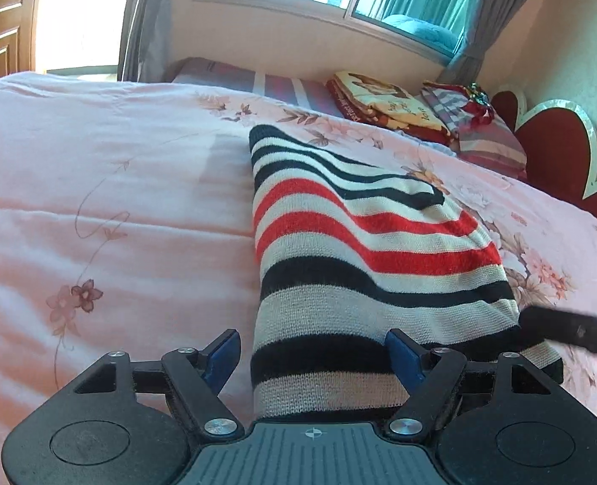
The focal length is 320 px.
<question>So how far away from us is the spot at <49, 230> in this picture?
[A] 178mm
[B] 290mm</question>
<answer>A</answer>
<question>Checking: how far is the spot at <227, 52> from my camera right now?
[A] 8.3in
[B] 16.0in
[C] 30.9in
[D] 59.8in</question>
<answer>D</answer>
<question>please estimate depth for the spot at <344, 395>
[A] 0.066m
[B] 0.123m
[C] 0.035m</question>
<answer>B</answer>
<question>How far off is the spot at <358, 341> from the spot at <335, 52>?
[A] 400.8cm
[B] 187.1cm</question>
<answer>B</answer>
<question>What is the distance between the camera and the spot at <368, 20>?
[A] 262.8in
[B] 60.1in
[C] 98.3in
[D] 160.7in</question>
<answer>B</answer>
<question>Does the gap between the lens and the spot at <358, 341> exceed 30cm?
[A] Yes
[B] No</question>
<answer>B</answer>
